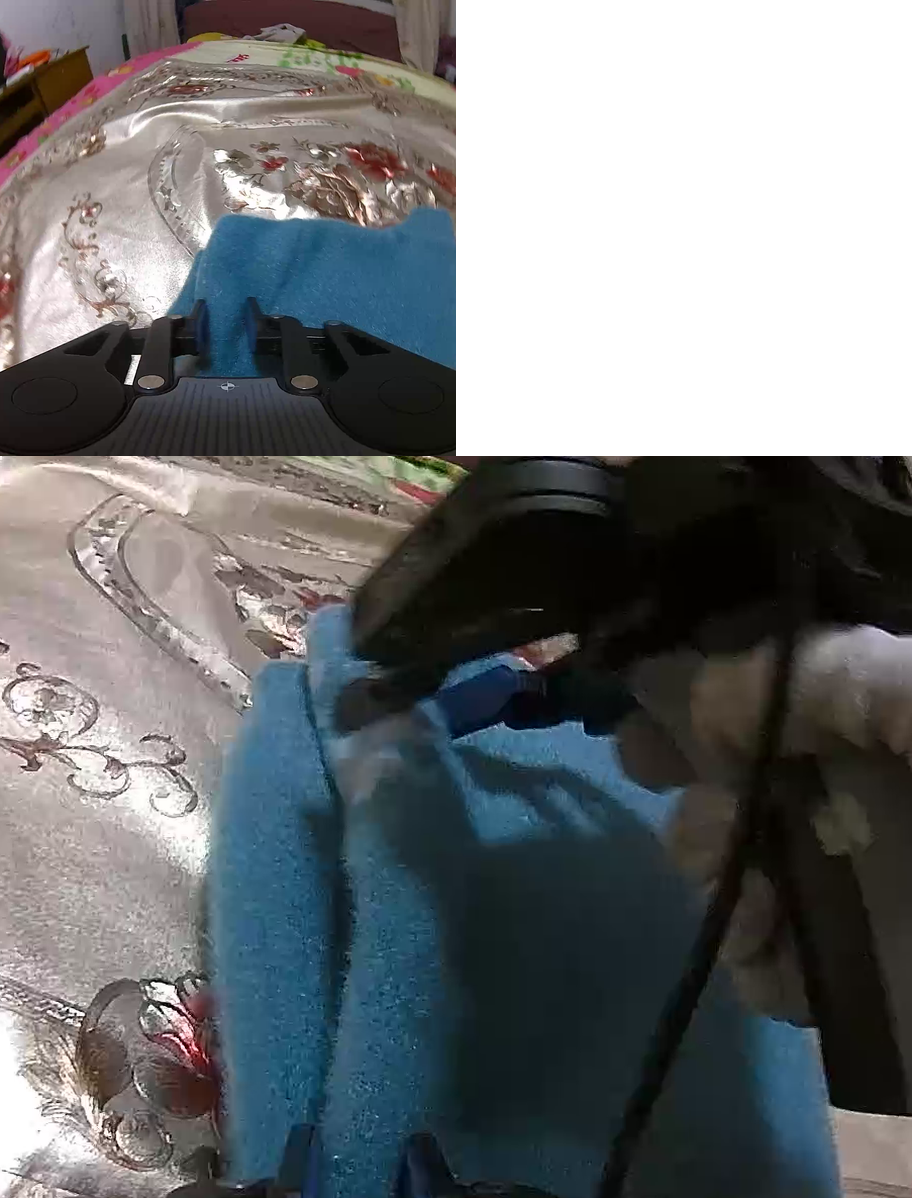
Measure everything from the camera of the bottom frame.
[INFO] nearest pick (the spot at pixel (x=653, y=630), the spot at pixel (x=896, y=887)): spot at pixel (x=896, y=887)
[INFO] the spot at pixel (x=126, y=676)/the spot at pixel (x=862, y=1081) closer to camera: spot at pixel (x=862, y=1081)
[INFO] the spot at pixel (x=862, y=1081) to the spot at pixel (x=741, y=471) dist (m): 0.12
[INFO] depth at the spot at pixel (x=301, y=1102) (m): 0.15
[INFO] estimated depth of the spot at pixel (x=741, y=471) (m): 0.13
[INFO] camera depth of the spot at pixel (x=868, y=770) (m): 0.14
